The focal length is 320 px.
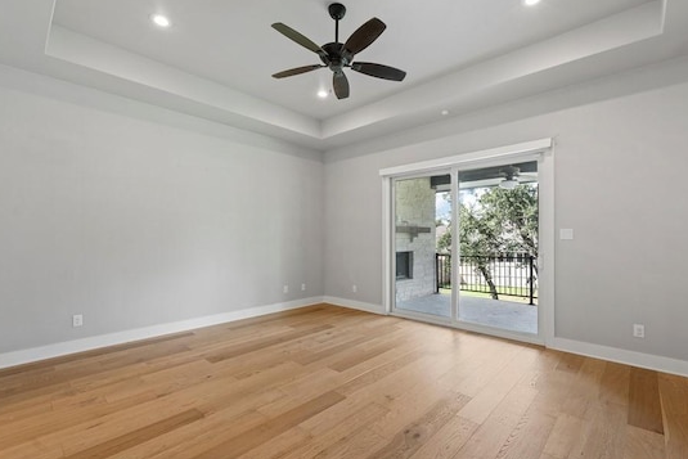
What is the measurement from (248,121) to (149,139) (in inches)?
50.9

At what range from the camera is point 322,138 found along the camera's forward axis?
5.53m

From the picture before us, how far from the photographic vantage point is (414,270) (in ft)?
16.8

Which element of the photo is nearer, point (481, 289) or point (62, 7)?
point (62, 7)

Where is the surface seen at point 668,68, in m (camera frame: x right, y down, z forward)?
(3.07, -1.52, 2.97)

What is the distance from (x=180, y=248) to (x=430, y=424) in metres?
3.75

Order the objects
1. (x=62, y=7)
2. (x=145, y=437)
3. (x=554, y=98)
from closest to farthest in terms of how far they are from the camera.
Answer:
(x=145, y=437) → (x=62, y=7) → (x=554, y=98)

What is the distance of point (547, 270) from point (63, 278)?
5.32 metres

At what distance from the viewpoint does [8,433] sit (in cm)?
210

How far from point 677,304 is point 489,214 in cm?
199

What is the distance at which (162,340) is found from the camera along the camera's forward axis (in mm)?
3971

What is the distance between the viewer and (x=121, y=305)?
3.88m

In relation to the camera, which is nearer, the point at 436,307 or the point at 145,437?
the point at 145,437

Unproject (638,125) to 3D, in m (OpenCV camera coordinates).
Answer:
(2.90, -1.02, 3.09)

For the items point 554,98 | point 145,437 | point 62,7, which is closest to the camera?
point 145,437

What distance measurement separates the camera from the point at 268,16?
295 centimetres

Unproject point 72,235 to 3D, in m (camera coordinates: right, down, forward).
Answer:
(-2.94, 0.08, 3.60)

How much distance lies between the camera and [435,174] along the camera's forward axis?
479cm

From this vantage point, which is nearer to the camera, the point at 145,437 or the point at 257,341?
the point at 145,437

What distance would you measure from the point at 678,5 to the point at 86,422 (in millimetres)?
5120

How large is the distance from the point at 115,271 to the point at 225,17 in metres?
3.03

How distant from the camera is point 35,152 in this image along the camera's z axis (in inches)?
135

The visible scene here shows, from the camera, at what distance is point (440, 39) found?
10.6 feet
